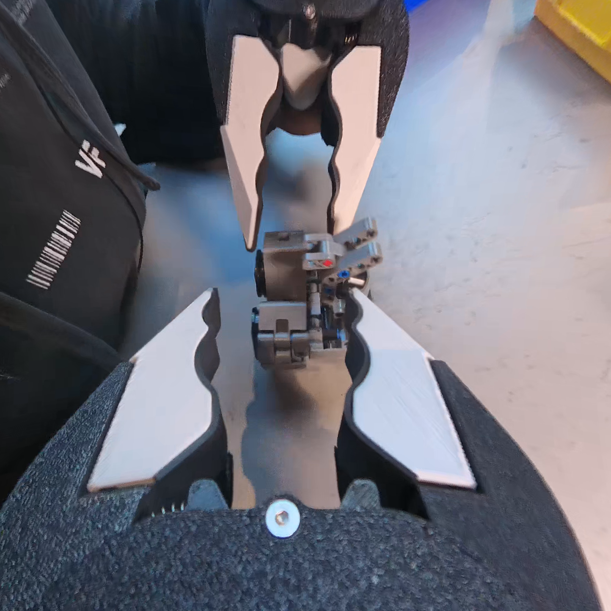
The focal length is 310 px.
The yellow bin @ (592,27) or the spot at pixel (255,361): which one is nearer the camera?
The spot at pixel (255,361) is closest.

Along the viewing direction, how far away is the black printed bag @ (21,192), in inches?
Roughly 5.5 in.

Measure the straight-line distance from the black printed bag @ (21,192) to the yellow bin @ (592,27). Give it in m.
About 0.412 m apart.

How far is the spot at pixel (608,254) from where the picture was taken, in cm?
Its depth is about 20.3 cm.

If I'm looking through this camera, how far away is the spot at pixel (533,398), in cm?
16.7 cm, roughly.

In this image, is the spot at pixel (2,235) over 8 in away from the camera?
no

